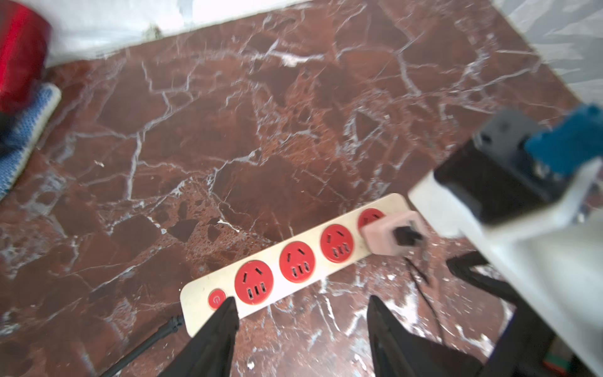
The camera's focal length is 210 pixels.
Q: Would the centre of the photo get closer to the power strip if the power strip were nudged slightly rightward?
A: yes
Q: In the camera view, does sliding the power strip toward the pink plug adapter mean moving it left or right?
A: right
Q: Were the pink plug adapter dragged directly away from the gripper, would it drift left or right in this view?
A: right
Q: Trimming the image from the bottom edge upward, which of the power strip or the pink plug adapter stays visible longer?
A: the pink plug adapter
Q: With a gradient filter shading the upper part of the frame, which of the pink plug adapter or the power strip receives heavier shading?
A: the pink plug adapter
